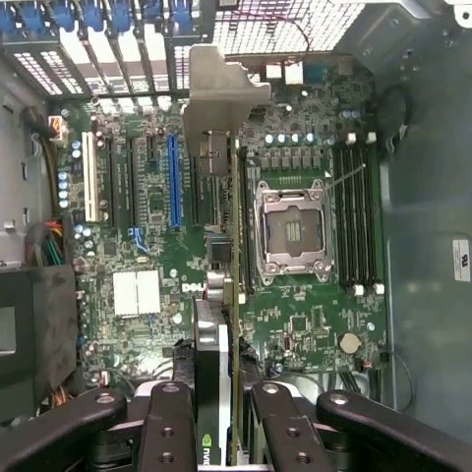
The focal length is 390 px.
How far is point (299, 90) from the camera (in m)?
0.387
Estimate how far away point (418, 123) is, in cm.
32.0
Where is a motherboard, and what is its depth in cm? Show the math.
Pixel: (144, 206)
Edges: (74, 234), (378, 212)
Apparent size = sqrt((378 - 74)**2 + (234 - 212)**2) = 305 px
Real size ~ 30.2 cm
Depth = focal length * real size / apparent size = 390 * 30.2 / 305 = 38.6 cm
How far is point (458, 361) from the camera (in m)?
0.278
